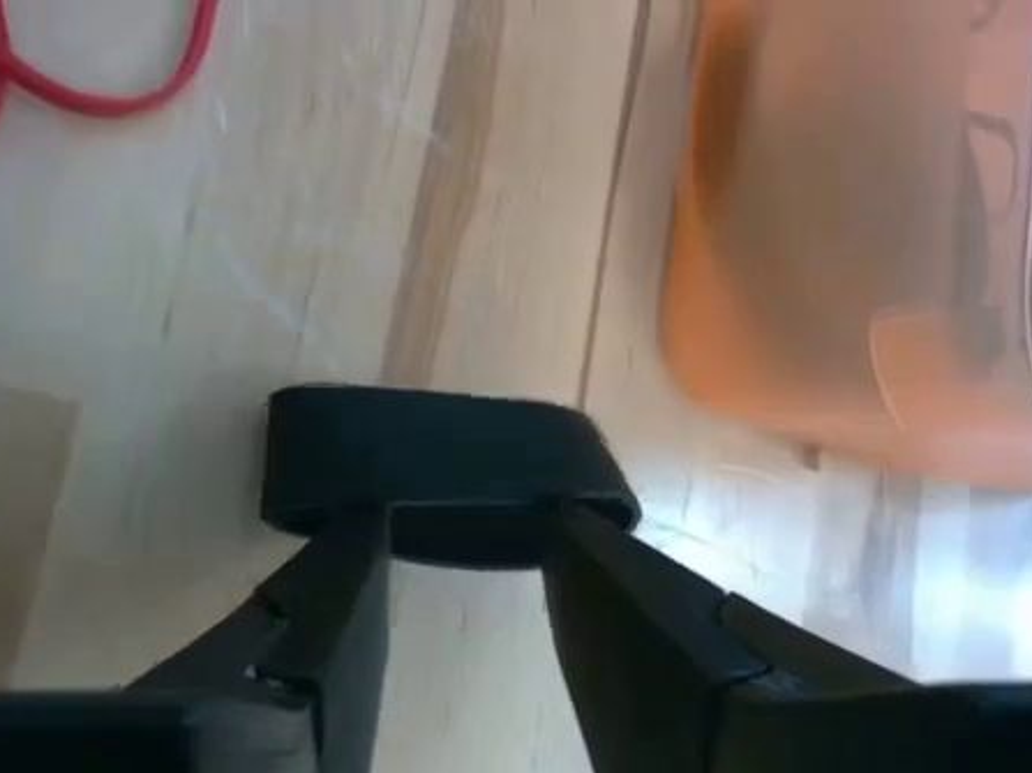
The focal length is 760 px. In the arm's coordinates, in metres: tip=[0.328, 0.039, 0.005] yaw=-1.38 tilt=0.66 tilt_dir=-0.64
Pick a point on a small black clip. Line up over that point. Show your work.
Small black clip: pixel (439, 471)
Spot straight below the gripper: (484, 538)
Error right in the picture ~ -0.008 m
Error up in the picture ~ 0.010 m
Picture right, in the arm's axes = (cos(yaw), sin(yaw)) = (cos(-1.38), sin(-1.38)) = (0.190, -0.982)
Picture up, in the arm's axes = (-sin(yaw), cos(yaw)) = (0.982, 0.190)
Move = error right * picture right + error up * picture up = -0.008 * (0.190, -0.982) + 0.010 * (0.982, 0.190) = (0.008, 0.010) m
Target = tip + move = (0.328, 0.039) + (0.008, 0.010) = (0.336, 0.049) m
Distance to move = sqrt(0.008**2 + 0.010**2) = 0.013 m
Lined up before the move (within 0.02 m)? 0.013 < 0.02, so yes
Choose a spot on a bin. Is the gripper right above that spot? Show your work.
Bin: pixel (878, 231)
Spot straight below the gripper: (484, 538)
Error right in the picture ~ 0.060 m
Error up in the picture ~ 0.048 m
Picture right, in the arm's axes = (cos(yaw), sin(yaw)) = (cos(-1.38), sin(-1.38)) = (0.190, -0.982)
Picture up, in the arm's axes = (-sin(yaw), cos(yaw)) = (0.982, 0.190)
Move = error right * picture right + error up * picture up = 0.060 * (0.190, -0.982) + 0.048 * (0.982, 0.190) = (0.059, -0.050) m
Target = tip + move = (0.328, 0.039) + (0.059, -0.050) = (0.387, -0.011) m
Distance to move = sqrt(0.059**2 + (-0.050)**2) = 0.077 m
Lined up (within 0.02 m)? 0.077 >= 0.02, so no
